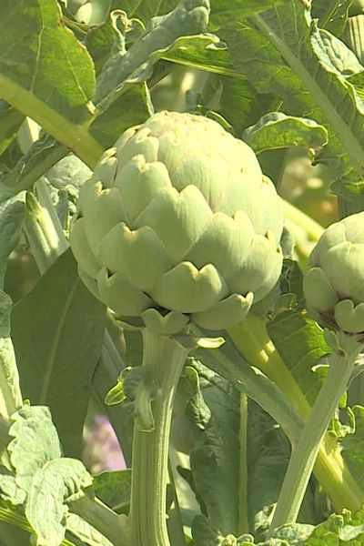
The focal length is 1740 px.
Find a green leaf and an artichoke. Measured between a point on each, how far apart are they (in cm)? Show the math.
Green leaf: pixel (59, 347), depth ≈ 105.0 cm
Artichoke: pixel (177, 227), depth ≈ 78.0 cm
Gap across the image ≈ 9.7 cm
Depth gap = 105.0 - 78.0 = 27.0 cm
Distance = √(gap across the image² + depth gap²) = √(9.7² + 27.0²) = 28.7 cm
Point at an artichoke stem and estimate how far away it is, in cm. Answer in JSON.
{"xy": [314, 432], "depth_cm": 87.1}
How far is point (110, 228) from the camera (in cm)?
79.1
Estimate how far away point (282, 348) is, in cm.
99.3
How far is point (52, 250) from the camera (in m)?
1.040
